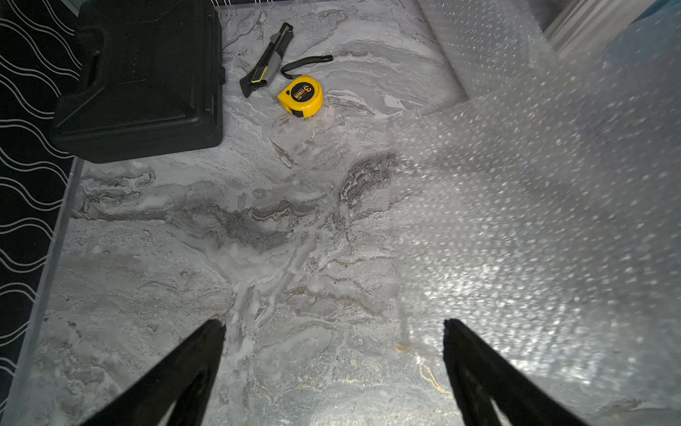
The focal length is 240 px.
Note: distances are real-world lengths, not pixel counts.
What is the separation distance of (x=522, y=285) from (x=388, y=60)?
1.197ft

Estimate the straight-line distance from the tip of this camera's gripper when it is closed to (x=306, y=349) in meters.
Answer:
0.21

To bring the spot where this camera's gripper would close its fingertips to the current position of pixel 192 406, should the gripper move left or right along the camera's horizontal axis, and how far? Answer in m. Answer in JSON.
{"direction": "left", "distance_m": 0.050}

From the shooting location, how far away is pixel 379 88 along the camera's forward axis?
0.38 metres

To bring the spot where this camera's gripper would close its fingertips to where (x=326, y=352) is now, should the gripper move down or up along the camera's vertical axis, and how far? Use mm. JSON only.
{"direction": "down", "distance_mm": 110}

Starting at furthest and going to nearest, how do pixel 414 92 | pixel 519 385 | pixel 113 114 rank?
pixel 414 92 → pixel 113 114 → pixel 519 385

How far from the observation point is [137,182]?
0.34 meters

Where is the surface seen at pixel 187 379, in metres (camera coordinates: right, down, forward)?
(-0.050, 0.056, 0.080)

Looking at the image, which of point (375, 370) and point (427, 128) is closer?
point (375, 370)

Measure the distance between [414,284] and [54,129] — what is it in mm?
484

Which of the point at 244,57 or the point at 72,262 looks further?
the point at 244,57

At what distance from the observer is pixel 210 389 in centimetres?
9.3

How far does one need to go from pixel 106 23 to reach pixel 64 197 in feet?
0.81

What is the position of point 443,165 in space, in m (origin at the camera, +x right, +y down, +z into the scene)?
(0.154, -0.050, 0.340)

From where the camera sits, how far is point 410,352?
0.27 meters

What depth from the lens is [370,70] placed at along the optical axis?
15.53 inches

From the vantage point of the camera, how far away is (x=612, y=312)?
27.9 cm

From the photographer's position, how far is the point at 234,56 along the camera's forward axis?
1.338 ft

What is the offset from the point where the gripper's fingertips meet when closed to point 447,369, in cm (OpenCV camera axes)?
(4.5, 1.3, 0.1)

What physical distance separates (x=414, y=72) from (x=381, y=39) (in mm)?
84

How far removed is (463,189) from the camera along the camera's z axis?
0.33 metres

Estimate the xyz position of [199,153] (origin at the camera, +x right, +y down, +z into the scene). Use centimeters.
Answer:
(-20.4, -6.9, 35.6)

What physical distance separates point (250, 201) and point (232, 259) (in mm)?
75

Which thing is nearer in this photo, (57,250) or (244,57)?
(57,250)

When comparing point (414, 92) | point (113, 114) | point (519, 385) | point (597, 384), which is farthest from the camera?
point (414, 92)

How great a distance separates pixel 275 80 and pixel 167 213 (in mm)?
251

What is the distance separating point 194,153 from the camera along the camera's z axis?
0.36 meters
